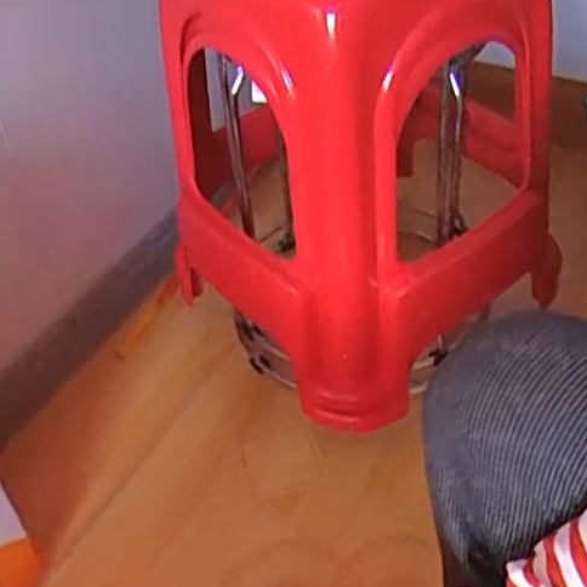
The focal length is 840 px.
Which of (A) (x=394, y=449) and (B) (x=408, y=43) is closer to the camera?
(B) (x=408, y=43)

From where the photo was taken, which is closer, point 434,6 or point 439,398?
point 439,398

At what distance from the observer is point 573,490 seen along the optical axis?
431 millimetres

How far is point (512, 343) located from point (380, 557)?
1.647 feet

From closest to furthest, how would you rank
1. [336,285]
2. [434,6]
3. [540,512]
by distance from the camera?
[540,512] < [434,6] < [336,285]

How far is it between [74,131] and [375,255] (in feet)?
1.388

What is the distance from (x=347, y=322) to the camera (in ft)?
2.904

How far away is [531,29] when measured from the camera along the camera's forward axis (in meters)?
0.838

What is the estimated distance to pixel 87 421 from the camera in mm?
1077

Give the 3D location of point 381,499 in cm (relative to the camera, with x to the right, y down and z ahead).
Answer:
(9.8, 22.9, 94.6)

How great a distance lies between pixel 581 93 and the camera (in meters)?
1.338

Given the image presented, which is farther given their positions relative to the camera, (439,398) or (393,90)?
(393,90)

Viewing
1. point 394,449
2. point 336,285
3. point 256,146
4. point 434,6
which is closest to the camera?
point 434,6

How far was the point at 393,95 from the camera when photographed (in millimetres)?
752

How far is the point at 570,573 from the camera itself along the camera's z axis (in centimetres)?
40.1

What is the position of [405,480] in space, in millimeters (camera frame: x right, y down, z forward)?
(127, 212, 959)

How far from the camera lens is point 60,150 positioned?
40.36 inches

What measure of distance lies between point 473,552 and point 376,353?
426mm

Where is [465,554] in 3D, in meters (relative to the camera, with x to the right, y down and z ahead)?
(0.095, 0.144, 0.468)

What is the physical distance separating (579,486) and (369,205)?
0.443 meters

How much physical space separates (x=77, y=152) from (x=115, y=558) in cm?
49.3

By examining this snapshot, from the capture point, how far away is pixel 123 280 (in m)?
1.160

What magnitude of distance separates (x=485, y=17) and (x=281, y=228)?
56.9 cm
